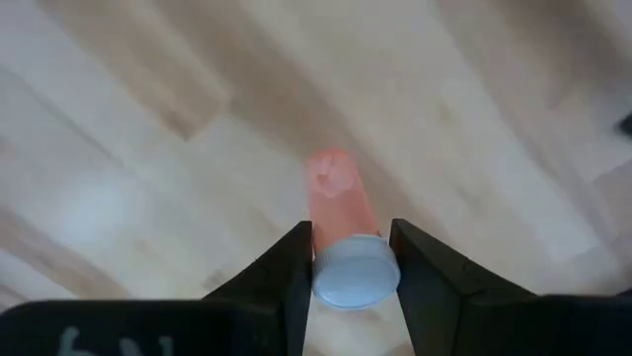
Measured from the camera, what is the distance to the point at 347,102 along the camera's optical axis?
0.185m

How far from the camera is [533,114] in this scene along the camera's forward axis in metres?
0.186

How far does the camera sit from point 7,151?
0.204 meters

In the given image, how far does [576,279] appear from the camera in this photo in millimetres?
243

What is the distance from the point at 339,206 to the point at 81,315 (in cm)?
8.9

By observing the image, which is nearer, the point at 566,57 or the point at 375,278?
the point at 375,278

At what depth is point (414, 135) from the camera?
7.62 inches

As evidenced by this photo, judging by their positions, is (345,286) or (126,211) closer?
(345,286)

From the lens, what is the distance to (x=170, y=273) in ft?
0.813

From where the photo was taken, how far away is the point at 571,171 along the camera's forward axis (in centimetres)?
20.2

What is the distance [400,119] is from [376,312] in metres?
0.162

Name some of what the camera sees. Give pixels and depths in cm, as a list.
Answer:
- pinkish bottle [341,222]: 10.8 cm

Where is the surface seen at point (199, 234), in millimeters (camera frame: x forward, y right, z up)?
(230, -86, -40)

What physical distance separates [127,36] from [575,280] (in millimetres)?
344

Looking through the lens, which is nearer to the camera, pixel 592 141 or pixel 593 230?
pixel 592 141

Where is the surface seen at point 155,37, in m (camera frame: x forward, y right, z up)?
(0.171, -0.088, 0.077)

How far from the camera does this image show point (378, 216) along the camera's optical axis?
0.220 metres
